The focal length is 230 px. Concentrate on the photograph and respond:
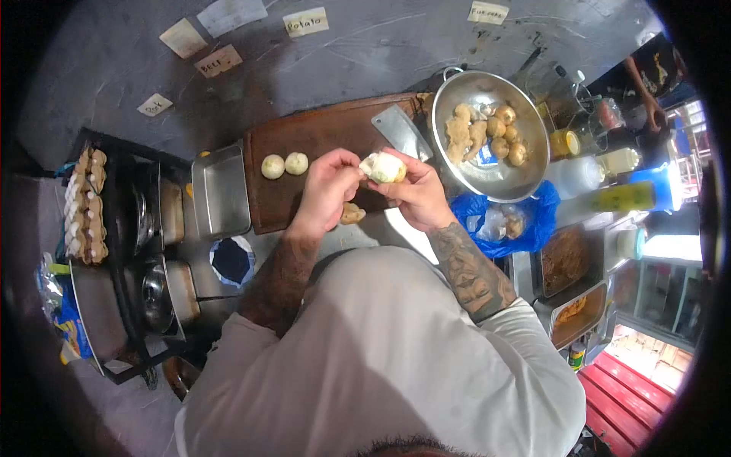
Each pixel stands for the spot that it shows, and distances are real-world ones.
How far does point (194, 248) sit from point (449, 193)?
0.792 m

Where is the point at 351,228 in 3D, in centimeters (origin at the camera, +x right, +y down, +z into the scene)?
(-3.2, 2.4, 60.8)

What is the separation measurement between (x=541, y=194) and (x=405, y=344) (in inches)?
19.47

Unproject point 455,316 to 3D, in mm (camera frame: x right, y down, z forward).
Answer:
(130, 137, 291)

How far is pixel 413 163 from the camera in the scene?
13.04 inches

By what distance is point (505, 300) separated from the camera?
326mm

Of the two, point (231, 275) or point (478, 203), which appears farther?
point (231, 275)

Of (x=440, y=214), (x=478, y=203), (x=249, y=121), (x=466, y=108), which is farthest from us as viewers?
(x=249, y=121)

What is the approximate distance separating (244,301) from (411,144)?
50.2cm

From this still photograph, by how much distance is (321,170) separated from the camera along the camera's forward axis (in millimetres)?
319

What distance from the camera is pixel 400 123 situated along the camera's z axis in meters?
0.565

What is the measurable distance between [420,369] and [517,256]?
1.892ft

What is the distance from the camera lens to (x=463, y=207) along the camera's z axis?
48.8 centimetres

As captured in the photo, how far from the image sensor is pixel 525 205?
0.544m

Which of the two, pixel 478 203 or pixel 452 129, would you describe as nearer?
pixel 478 203

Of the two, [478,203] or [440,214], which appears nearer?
[440,214]

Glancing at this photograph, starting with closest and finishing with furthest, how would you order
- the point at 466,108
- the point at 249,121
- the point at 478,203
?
the point at 478,203, the point at 466,108, the point at 249,121

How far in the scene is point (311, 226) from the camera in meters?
0.316

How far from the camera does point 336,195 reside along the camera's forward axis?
0.997 feet

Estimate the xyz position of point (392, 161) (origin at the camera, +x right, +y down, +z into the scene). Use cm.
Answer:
(4.0, -7.9, 31.5)

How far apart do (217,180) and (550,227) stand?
3.109 ft

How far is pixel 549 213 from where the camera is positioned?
1.488 feet

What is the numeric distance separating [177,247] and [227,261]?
0.250m
